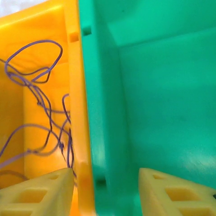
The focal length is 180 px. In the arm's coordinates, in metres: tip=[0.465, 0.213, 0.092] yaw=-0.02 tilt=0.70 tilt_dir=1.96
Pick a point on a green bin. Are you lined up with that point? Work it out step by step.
Green bin: pixel (177, 99)
Going straight down, the gripper lands at: (106, 176)
Error right in the picture ≈ 0.043 m
Error up in the picture ≈ 0.055 m
Picture right, in the arm's axes = (cos(yaw), sin(yaw)) = (cos(-0.02), sin(-0.02)) = (1.000, -0.020)
Picture up, in the arm's axes = (-sin(yaw), cos(yaw)) = (0.020, 1.000)
Move = error right · picture right + error up · picture up = 0.043 · (1.000, -0.020) + 0.055 · (0.020, 1.000) = (0.044, 0.054) m
Target = tip + move = (0.465, 0.213) + (0.044, 0.054) = (0.509, 0.267) m
Length of the move = √(0.044² + 0.054²) = 0.070 m
Lined up (within 0.02 m)? 0.070 ≥ 0.02, so no
